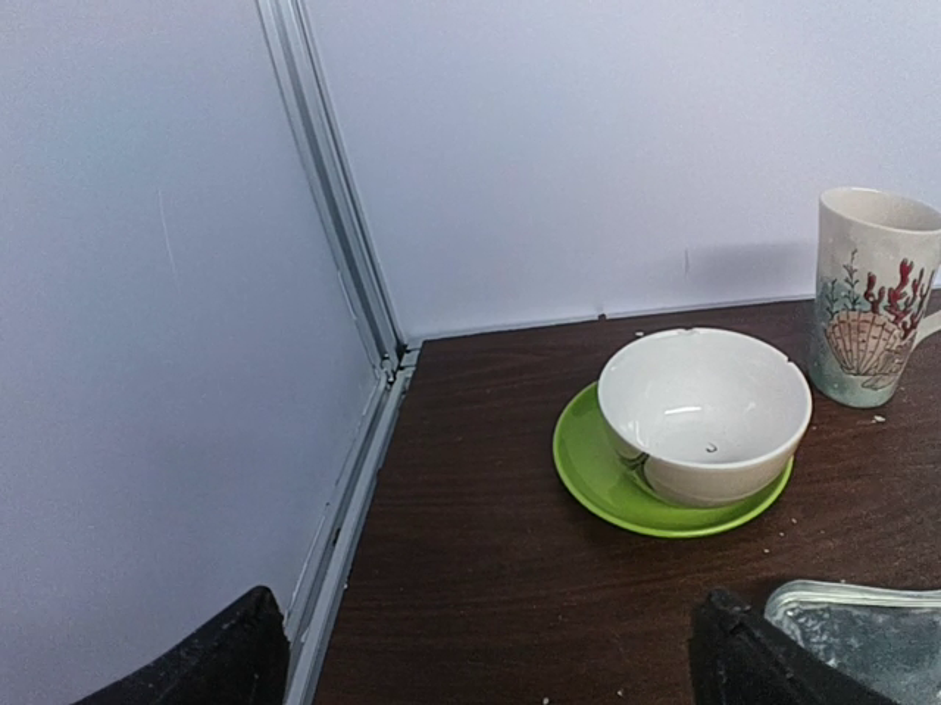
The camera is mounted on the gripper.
> If the shell-patterned mug were pushed to the right in the image, would it end up nearer the photo's centre?
No
> If this photo were printed and then turned round through a full circle, which side would the shell-patterned mug be on, left or right?
Right
